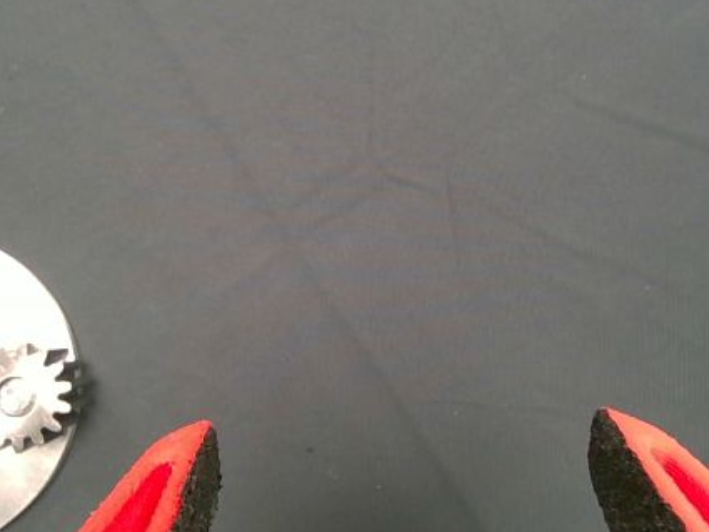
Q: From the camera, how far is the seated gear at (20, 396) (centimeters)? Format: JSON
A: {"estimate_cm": 24.5}
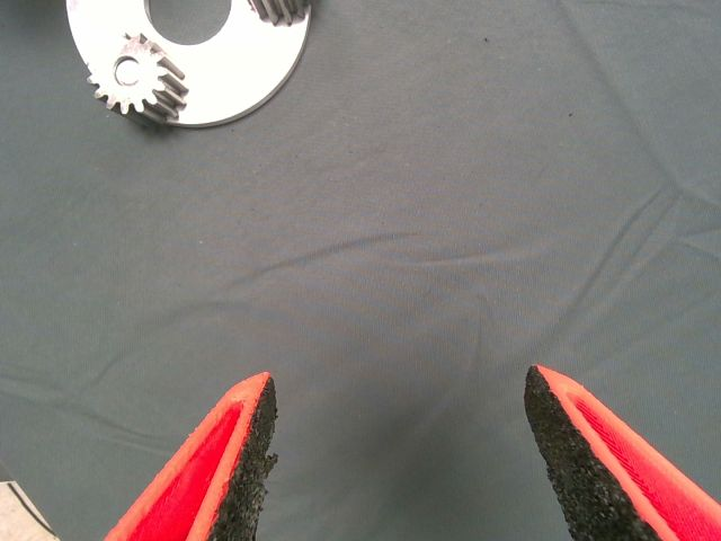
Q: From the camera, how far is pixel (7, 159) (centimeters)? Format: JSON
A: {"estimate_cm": 25.5}
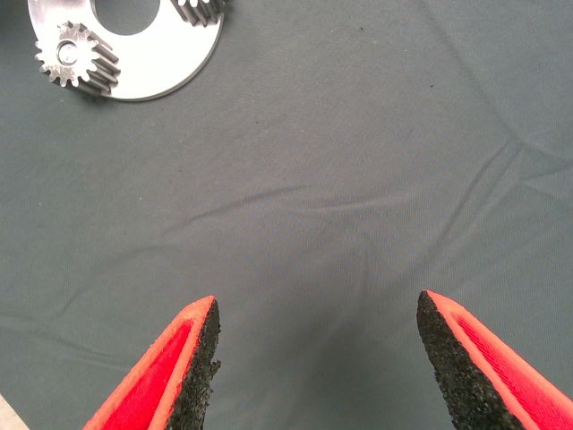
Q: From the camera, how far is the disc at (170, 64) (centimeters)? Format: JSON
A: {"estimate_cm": 24.1}
